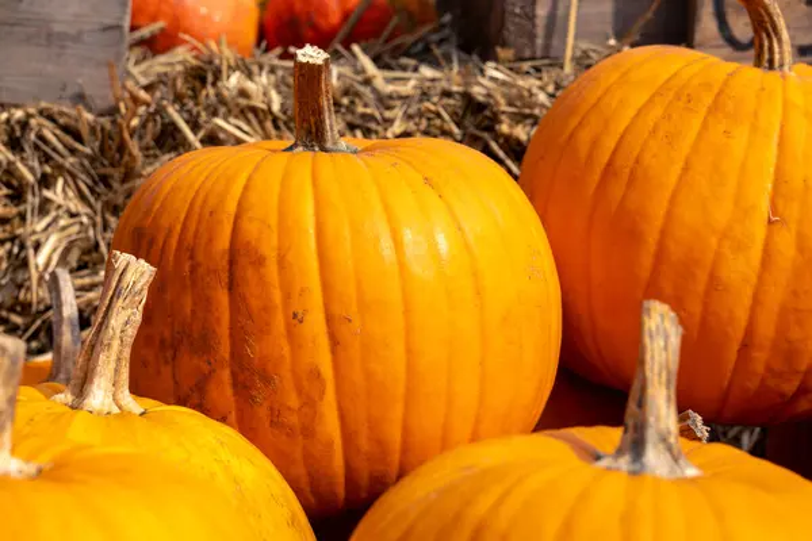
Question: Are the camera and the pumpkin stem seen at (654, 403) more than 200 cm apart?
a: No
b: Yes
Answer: a

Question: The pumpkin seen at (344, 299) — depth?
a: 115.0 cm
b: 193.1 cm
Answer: a

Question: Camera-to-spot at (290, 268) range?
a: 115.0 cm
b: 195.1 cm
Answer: a

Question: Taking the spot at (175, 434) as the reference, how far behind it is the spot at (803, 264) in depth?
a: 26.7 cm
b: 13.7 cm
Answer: a

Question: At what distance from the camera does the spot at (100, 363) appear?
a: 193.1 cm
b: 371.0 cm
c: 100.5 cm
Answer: c

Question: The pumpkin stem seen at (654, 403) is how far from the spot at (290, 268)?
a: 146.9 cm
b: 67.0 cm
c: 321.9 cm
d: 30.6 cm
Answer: d

